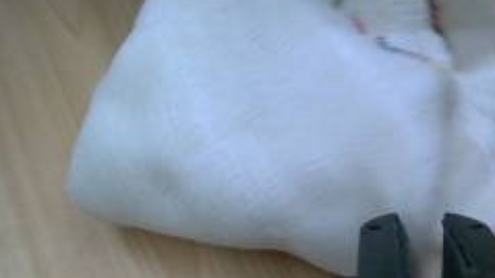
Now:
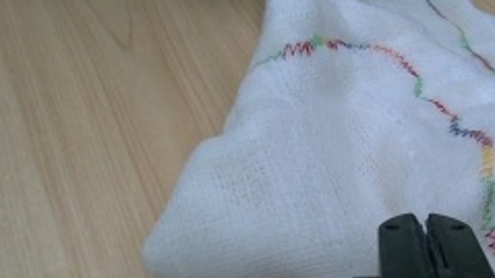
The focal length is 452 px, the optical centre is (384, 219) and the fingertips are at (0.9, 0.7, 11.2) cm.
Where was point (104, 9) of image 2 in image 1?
out of view
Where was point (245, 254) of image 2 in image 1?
[165, 188]
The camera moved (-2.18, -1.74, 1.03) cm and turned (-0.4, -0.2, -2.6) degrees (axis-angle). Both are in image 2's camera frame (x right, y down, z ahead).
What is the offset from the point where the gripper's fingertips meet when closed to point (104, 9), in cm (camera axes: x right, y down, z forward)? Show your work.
Same point in image 1: out of view, so can't triangulate
Estimated depth ≈ 19.4 cm
Right of the camera ≈ -12.2 cm
Down from the camera ≈ -9.1 cm
Offset = (right, down, depth) - fingertips = (-12.2, -9.1, 19.4) - (0.9, 0.7, 11.2) = (-13.1, -9.8, 8.2) cm
Is that point where the fingertips would close? no
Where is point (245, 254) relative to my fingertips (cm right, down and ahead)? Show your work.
Same point in image 1: (165, 188)
Lens distortion: small
Without the rotation = (165, 188) rotated by (0.4, 0.2, 2.6) degrees = (169, 175)
Shift in y = 175 - 254 = -79 px
Pixels from centre = 175 - 219 = -44 px
Depth = (focal length × move down - pixels from centre × move ahead) / shift = (452 × (-1.74) - (-44) × 1.03) / (-79) = (-786.48 - (-45.32)) / (-79) = -741.16 / (-79) = 9.4 cm
Right of the camera = (x - centre x) × depth / focal length = (245 - 384) × 9.4 / 452 = -2.9 cm
Down from the camera = (y - centre y) × depth / focal length = (254 - 219) × 9.4 / 452 = 0.7 cm
Offset = (right, down, depth) - fingertips = (-2.9, 0.7, 9.4) - (0.9, 0.7, 11.2) = (-3.8, 0.0, -1.8) cm
Is that point where the fingertips would close? maybe
